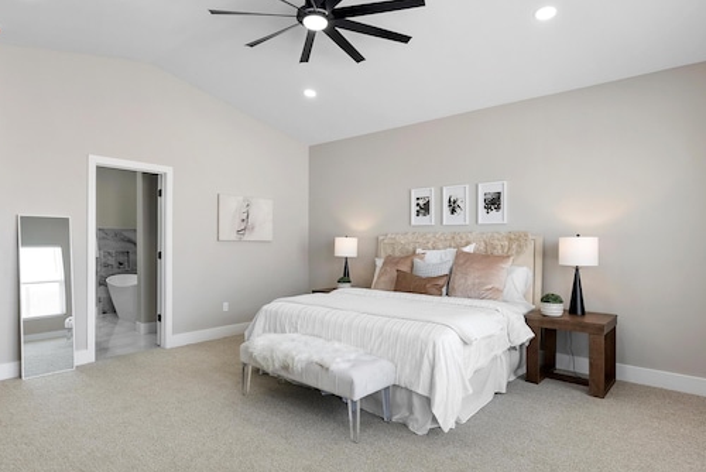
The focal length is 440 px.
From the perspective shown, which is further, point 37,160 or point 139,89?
point 139,89

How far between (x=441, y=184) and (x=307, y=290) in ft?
8.60

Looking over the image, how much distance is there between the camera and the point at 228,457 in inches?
95.9

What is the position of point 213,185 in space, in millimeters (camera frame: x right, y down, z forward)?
(-1724, -617, 5313)

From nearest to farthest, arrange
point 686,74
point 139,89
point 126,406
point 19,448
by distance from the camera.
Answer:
point 19,448 < point 126,406 < point 686,74 < point 139,89

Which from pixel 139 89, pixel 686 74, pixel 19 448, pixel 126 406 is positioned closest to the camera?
pixel 19 448

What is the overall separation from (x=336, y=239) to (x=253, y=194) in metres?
1.26

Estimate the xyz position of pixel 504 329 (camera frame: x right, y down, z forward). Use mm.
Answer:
(1172, 734, 3514)

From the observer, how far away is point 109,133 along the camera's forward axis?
4377mm

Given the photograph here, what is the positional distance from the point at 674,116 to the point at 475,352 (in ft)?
8.64

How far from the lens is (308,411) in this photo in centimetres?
311

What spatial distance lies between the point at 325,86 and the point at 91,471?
13.1 ft

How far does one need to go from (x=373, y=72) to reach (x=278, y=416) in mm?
3271

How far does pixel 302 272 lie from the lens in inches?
256

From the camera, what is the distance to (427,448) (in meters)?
2.63

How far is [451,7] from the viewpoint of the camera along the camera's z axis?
3.33 m

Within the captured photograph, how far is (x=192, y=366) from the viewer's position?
163 inches

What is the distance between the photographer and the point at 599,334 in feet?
11.5

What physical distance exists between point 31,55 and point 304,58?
263cm

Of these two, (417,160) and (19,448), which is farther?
(417,160)

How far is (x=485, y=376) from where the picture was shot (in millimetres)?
3269

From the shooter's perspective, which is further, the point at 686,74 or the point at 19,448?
the point at 686,74

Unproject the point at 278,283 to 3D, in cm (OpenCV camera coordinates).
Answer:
(-106, 67, 614)
